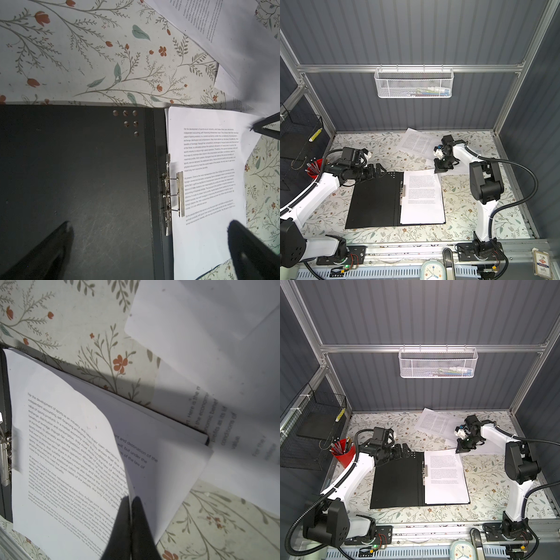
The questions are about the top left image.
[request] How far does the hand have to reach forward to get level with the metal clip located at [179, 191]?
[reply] Approximately 13.0 cm
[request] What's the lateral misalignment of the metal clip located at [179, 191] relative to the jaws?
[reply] Right by 4.9 cm
